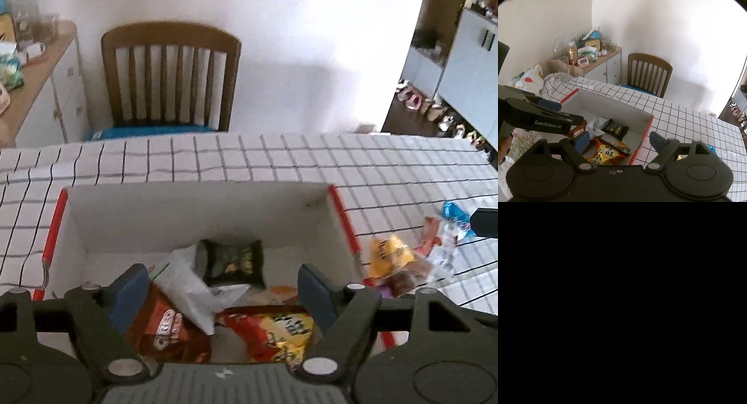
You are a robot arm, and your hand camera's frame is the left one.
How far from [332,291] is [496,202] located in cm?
61.6

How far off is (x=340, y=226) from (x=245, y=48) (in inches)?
35.49

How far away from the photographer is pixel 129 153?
47.3cm

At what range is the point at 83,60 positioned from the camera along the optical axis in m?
0.904

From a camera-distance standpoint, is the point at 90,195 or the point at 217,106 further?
the point at 217,106

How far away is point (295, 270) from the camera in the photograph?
0.369 meters

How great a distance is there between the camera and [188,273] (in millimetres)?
275

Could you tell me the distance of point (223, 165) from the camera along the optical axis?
1.582 ft

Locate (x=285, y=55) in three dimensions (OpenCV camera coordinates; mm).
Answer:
(133, -507, 1073)

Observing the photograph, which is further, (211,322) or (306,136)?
(306,136)

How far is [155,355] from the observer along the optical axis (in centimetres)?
24.4

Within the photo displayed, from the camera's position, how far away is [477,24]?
1.694 metres

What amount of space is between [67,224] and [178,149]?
246 mm

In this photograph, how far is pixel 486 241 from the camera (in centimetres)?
44.4

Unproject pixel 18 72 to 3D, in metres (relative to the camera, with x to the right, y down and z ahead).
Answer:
(-0.473, -0.269, 0.527)

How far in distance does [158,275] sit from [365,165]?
15.14 inches

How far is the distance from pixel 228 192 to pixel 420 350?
0.267 meters

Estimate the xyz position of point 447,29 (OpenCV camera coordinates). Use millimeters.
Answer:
(1769, -1472, 2231)

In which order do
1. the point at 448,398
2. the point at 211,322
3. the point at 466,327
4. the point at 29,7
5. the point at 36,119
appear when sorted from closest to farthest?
1. the point at 448,398
2. the point at 466,327
3. the point at 211,322
4. the point at 36,119
5. the point at 29,7

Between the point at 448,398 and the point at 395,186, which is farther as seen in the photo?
the point at 395,186

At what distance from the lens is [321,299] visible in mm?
115

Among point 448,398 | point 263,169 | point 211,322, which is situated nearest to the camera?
point 448,398

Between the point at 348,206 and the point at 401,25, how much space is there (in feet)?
3.343
